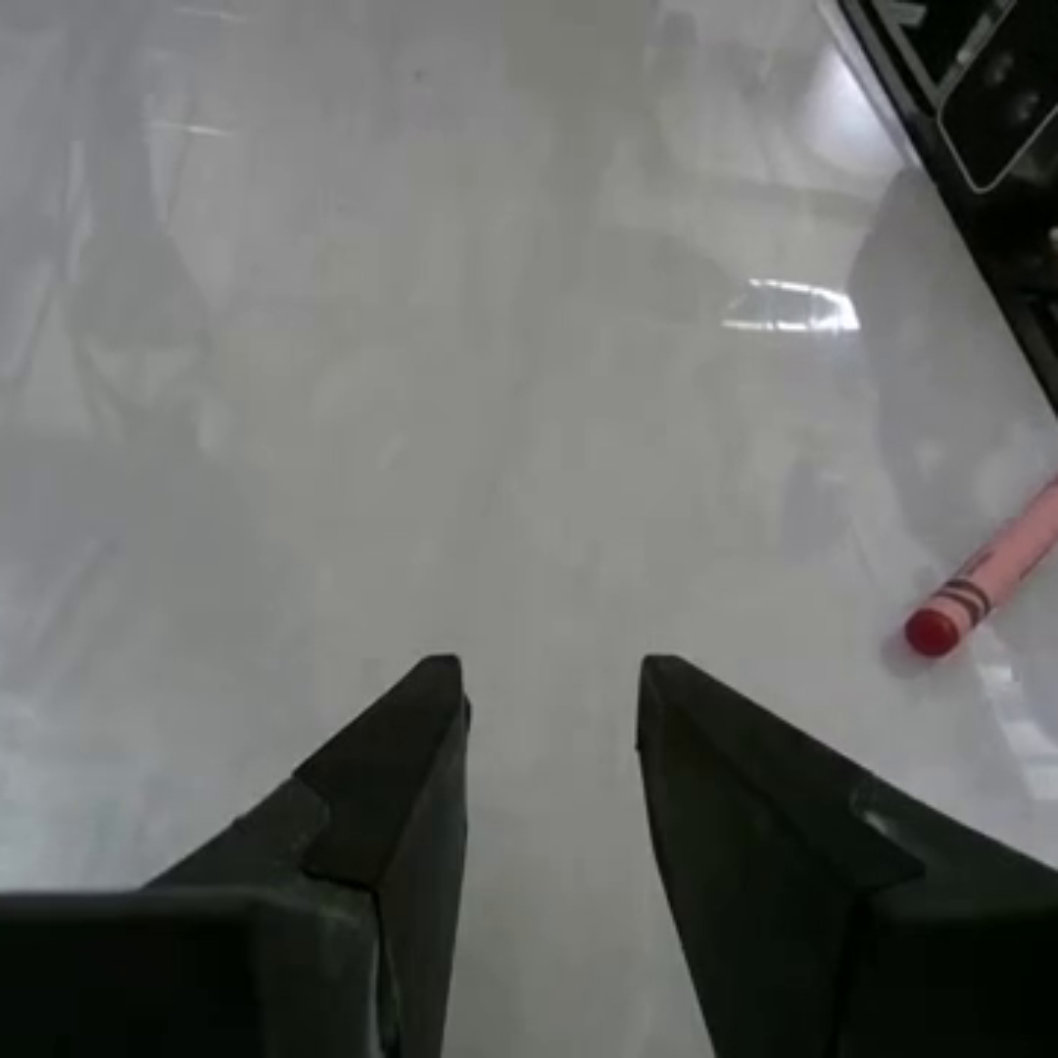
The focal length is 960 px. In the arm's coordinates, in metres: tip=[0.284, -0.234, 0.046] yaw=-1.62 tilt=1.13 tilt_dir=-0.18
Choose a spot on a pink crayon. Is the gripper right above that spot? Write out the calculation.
Pink crayon: pixel (1021, 542)
Going straight down, the gripper lands at: (468, 853)
Error right in the image ≈ 0.106 m
Error up in the image ≈ 0.066 m
Image right, in the arm's axes = (cos(yaw), sin(yaw)) = (cos(-1.62), sin(-1.62)) = (-0.049, -0.999)
Image up, in the arm's axes = (-sin(yaw), cos(yaw)) = (0.999, -0.049)
Move = error right × image right + error up × image up = 0.106 × (-0.049, -0.999) + 0.066 × (0.999, -0.049) = (0.061, -0.109) m
Goal = tip + move = (0.284, -0.234) + (0.061, -0.109) = (0.345, -0.343) m
Distance to move = √(0.061² + (-0.109)²) = 0.125 m
Lined up (within 0.02 m)? 0.125 ≥ 0.02, so no
